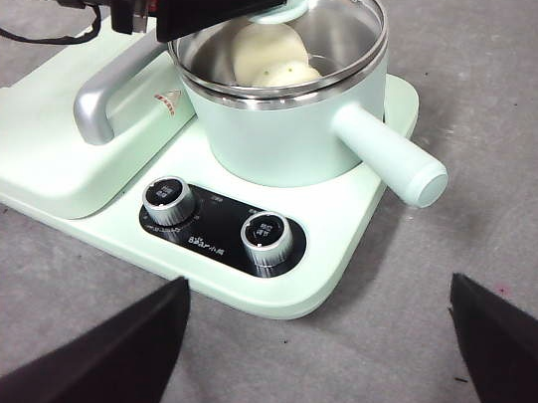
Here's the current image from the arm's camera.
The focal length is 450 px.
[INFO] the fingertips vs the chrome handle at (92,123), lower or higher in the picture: lower
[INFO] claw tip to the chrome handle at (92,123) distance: 11.0 in
